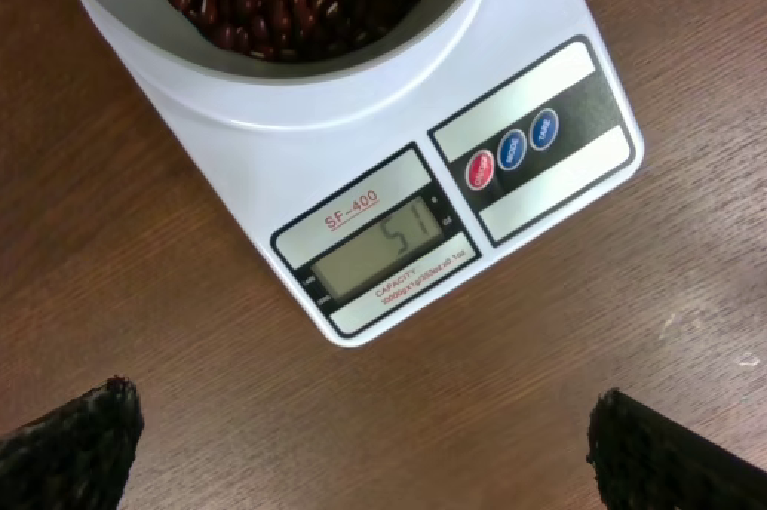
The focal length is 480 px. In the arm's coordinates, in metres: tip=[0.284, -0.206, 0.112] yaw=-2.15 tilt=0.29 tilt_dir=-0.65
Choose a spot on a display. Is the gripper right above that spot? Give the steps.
Display: at (405, 230)
Going straight down, the gripper lands at: (367, 283)
Offset right in the picture ≈ 0.015 m
Offset up in the picture ≈ 0.022 m
Picture right, in the arm's axes = (cos(yaw), sin(yaw)) = (cos(-2.15), sin(-2.15)) = (-0.547, -0.837)
Picture up, in the arm's axes = (-sin(yaw), cos(yaw)) = (0.837, -0.547)
Move = offset right · picture right + offset up · picture up = 0.015 · (-0.547, -0.837) + 0.022 · (0.837, -0.547) = (0.010, -0.025) m
Goal = tip + move = (0.284, -0.206) + (0.010, -0.025) = (0.294, -0.231) m
Length of the move = √(0.010² + (-0.025)²) = 0.027 m
Lined up (within 0.02 m)? 0.027 ≥ 0.02, so no
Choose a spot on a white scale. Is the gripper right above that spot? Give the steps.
White scale: at (392, 169)
Going straight down, the gripper lands at: (367, 283)
Offset right in the picture ≈ 0.009 m
Offset up in the picture ≈ 0.047 m
Picture right, in the arm's axes = (cos(yaw), sin(yaw)) = (cos(-2.15), sin(-2.15)) = (-0.547, -0.837)
Picture up, in the arm's axes = (-sin(yaw), cos(yaw)) = (0.837, -0.547)
Move = offset right · picture right + offset up · picture up = 0.009 · (-0.547, -0.837) + 0.047 · (0.837, -0.547) = (0.034, -0.033) m
Goal = tip + move = (0.284, -0.206) + (0.034, -0.033) = (0.318, -0.239) m
Length of the move = √(0.034² + (-0.033)²) = 0.047 m
Lined up (within 0.02 m)? 0.047 ≥ 0.02, so no
